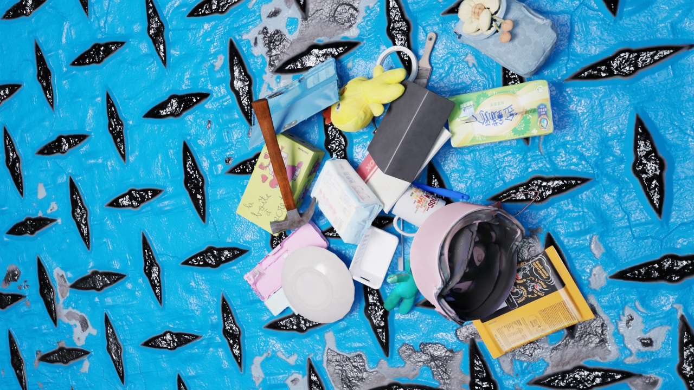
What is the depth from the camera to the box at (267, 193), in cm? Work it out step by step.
Opposite edges: (299, 139), (257, 225)
True span parallel to the image plane ≈ 22.3 cm
Span in pixels = √((299 - 257)² + (225 - 139)²) = 96 px
Focal length ≈ 500 px
Depth = focal length · true span / span in pixels = 500 · 22.3 / 96 = 116.1 cm
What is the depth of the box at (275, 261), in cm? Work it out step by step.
Opposite edges: (259, 298), (325, 238)
True span parallel to the image plane ≈ 21.3 cm
Span in pixels = √((325 - 259)² + (298 - 238)²) = 89 px
Depth = focal length · true span / span in pixels = 500 · 21.3 / 89 = 119.7 cm
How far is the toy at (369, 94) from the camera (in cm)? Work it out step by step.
Opposite edges: (338, 129), (401, 68)
True span parallel to the image plane ≈ 18.4 cm
Span in pixels = √((401 - 338)² + (129 - 68)²) = 88 px
Depth = focal length · true span / span in pixels = 500 · 18.4 / 88 = 104.5 cm
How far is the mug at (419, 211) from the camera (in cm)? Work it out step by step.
Opposite edges: (397, 231), (434, 195)
True span parallel to the image plane ≈ 10.9 cm
Span in pixels = √((434 - 397)² + (231 - 195)²) = 52 px
Depth = focal length · true span / span in pixels = 500 · 10.9 / 52 = 104.8 cm
